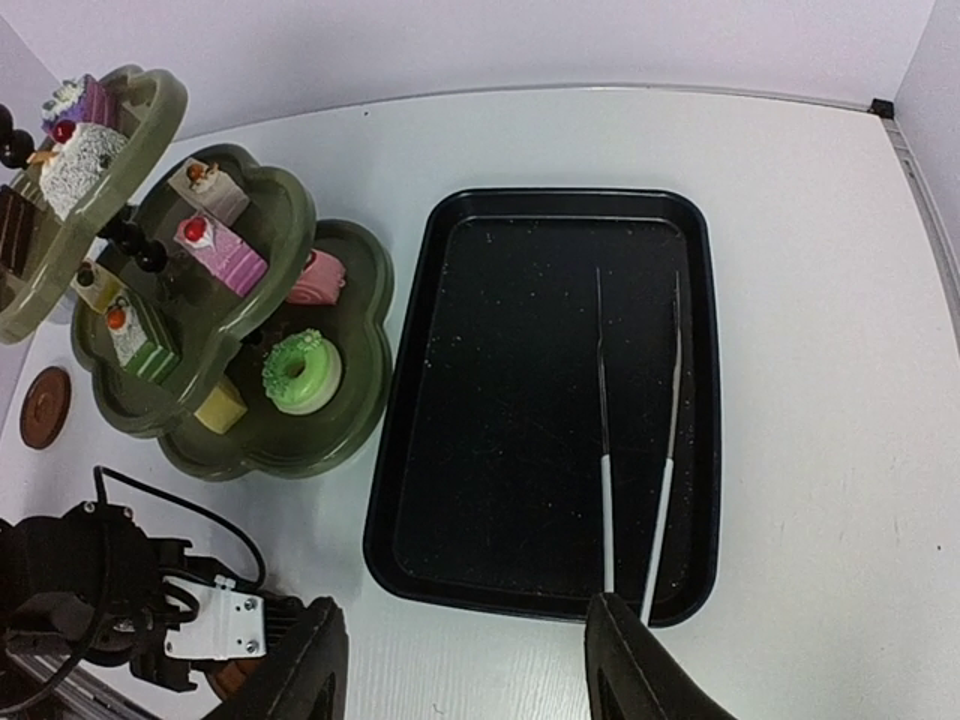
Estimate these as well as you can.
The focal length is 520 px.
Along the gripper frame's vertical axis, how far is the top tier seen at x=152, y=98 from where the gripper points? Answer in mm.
The gripper's vertical error to the top tier seen at x=152, y=98, expressed in its own frame, is 120 mm up.

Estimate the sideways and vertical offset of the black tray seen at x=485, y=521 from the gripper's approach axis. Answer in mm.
To center the black tray seen at x=485, y=521 on the tool axis, the gripper moves 14 mm right and 172 mm down.

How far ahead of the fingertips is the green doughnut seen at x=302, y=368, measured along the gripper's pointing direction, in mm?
311 mm along the approach axis.

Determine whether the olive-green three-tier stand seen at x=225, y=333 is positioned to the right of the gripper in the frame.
no

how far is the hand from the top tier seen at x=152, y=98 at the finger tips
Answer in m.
That's about 0.299 m.

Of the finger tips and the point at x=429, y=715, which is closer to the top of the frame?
The finger tips are nearer the top of the frame than the point at x=429, y=715.

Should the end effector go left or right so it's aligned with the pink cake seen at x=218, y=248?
I'd say left.

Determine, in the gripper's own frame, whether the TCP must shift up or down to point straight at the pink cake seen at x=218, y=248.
In the end effector's frame, the vertical direction toward the pink cake seen at x=218, y=248 is up.

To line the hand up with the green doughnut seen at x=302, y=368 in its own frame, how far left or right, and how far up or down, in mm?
To center the green doughnut seen at x=302, y=368 on the tool axis, the gripper moves 135 mm left and 102 mm down.

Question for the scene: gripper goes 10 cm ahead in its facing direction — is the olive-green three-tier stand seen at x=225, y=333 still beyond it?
yes

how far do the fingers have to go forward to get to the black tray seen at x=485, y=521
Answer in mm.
Approx. 208 mm.

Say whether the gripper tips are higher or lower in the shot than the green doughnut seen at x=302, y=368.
The gripper tips are lower in the shot.

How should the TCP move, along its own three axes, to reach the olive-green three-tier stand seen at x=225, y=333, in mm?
Move 144 mm left, 25 mm down and 207 mm forward.

